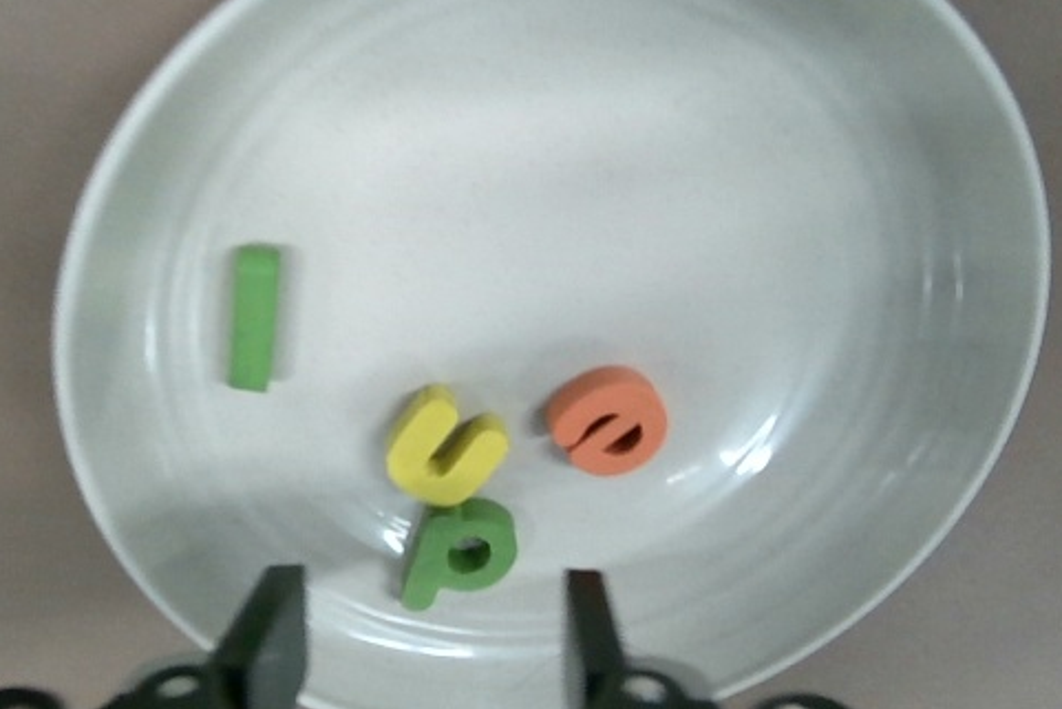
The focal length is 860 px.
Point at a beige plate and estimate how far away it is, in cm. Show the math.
Location: (890, 102)
Endpoints: (65, 433), (1036, 168)
Apparent size = √((1036 - 65)² + (433 - 168)²) = 1007 px
True size ≈ 18.9 cm
Distance = focal length × true size / apparent size = 860 × 18.9 / 1007 = 16.1 cm
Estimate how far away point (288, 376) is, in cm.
18.4
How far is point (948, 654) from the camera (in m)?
0.26
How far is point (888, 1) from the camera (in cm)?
14.8
